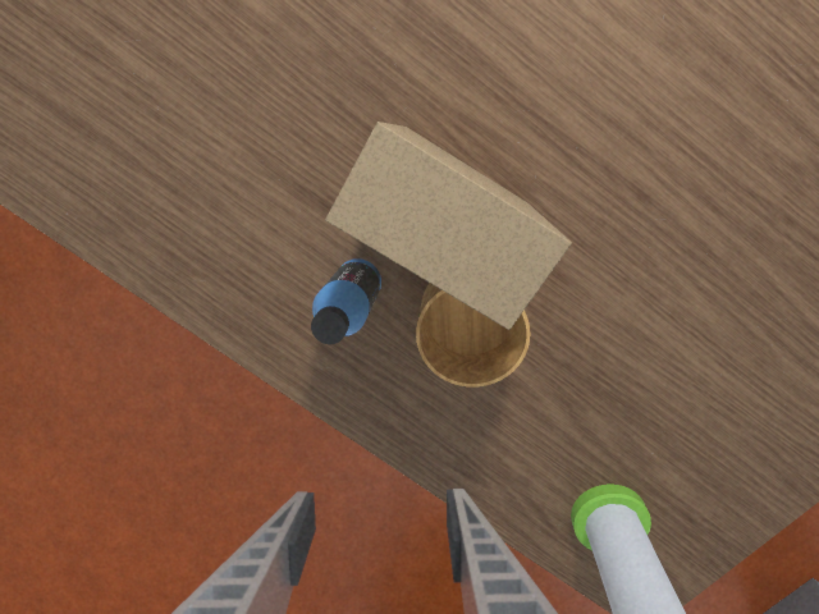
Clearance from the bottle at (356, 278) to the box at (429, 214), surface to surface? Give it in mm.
69

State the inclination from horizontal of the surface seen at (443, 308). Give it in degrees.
0

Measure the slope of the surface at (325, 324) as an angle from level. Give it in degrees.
0

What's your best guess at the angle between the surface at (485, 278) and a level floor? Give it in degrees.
0

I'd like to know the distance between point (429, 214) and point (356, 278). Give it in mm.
177

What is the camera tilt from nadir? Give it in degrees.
19

